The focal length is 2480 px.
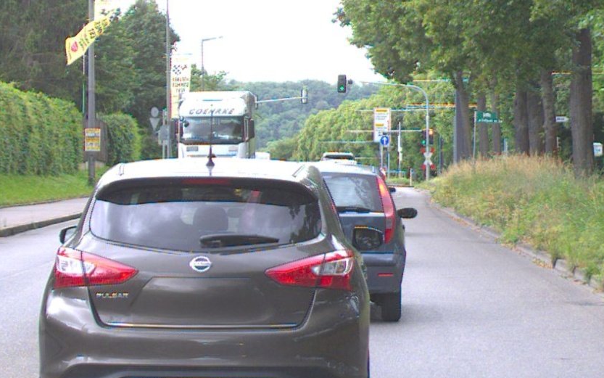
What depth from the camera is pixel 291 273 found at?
12636mm

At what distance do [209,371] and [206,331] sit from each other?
0.23 metres

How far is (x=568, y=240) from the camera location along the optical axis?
39570 mm

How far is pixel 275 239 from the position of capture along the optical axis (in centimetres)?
1264

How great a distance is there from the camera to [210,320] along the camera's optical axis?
41.2ft

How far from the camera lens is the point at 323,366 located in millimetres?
12507

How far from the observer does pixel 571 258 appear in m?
36.5

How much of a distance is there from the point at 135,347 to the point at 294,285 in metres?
0.86

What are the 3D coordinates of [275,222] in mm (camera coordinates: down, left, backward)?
(170, 138, -12751)

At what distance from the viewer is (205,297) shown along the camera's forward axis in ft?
41.1

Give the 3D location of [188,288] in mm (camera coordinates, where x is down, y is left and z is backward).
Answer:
(496, 573, -12560)

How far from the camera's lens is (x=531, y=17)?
197ft

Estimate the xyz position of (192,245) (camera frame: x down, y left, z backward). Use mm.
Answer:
(286, 560, -12717)

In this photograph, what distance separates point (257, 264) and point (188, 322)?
46cm

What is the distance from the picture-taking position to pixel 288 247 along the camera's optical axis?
12.6 m
